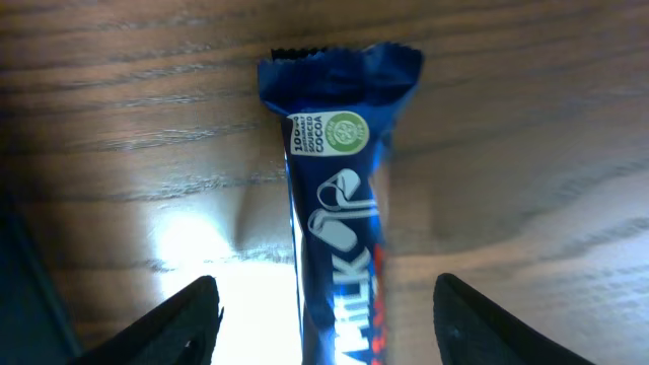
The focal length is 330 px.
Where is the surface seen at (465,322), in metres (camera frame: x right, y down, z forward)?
(0.032, 0.031, 0.072)

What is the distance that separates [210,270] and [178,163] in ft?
0.12

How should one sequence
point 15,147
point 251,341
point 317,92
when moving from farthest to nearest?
point 251,341 → point 15,147 → point 317,92

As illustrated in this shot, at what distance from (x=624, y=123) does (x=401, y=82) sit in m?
0.08

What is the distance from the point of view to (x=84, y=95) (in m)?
0.10

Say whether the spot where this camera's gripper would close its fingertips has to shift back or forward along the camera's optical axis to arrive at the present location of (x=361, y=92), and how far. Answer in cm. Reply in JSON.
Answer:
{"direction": "back", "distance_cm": 1.7}

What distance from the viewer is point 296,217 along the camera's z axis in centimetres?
8.8

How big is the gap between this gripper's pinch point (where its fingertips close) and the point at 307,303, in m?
0.004

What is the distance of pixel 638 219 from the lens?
0.11 m

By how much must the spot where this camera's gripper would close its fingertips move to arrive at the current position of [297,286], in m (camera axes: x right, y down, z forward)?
(-0.008, 0.000, 0.012)

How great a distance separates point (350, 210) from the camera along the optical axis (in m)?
0.08

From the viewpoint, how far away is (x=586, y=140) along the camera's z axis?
0.346 feet

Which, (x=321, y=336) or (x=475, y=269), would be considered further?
(x=475, y=269)

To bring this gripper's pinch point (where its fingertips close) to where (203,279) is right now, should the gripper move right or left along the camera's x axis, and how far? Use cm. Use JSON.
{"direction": "left", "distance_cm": 3.2}

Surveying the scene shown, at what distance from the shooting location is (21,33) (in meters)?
0.09

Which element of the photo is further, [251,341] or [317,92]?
[251,341]

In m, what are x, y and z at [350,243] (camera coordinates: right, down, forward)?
(0.007, 0.016, 0.083)

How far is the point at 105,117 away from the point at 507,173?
12.7 centimetres

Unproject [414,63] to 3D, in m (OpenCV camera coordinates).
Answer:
(0.022, -0.028, 0.078)

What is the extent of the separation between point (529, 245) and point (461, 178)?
37mm

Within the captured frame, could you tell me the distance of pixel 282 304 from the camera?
0.12 metres

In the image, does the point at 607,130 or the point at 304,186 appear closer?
the point at 304,186

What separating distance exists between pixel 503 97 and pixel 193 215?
0.344 ft

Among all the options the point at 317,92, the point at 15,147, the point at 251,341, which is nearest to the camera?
the point at 317,92

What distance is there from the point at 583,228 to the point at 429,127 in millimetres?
68

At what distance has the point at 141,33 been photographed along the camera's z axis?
9.1cm

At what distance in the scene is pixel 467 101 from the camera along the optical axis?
10.1 centimetres
